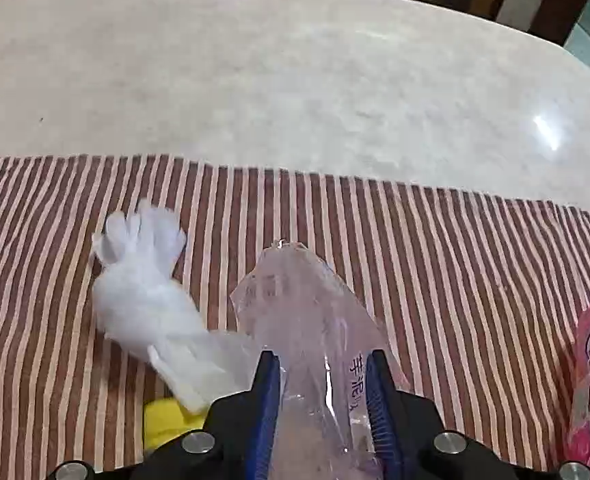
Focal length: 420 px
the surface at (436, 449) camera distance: 7.2 centimeters
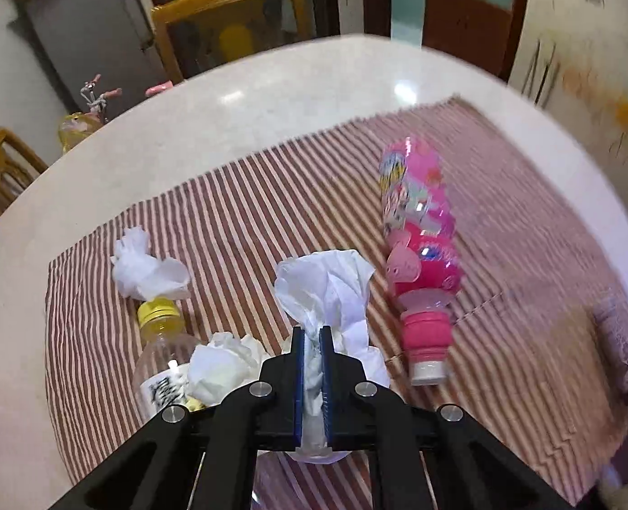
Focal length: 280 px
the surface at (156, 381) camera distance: 12.0 centimeters
